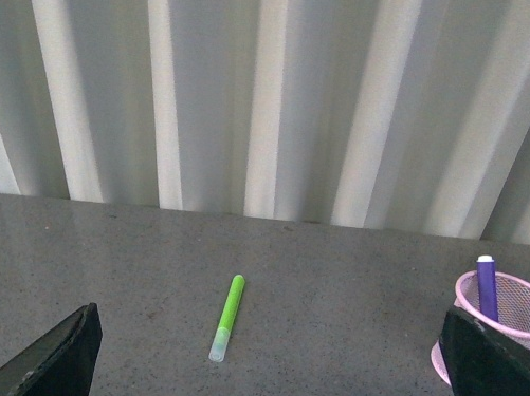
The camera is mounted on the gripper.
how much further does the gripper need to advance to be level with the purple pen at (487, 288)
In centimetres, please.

25.0 cm

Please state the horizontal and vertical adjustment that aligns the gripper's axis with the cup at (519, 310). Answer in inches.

11.3 in to the right; 8.3 in down

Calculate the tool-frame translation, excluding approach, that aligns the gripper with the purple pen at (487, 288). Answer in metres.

0.244 m to the right; 0.181 m down

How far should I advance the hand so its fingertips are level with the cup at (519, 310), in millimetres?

251 mm

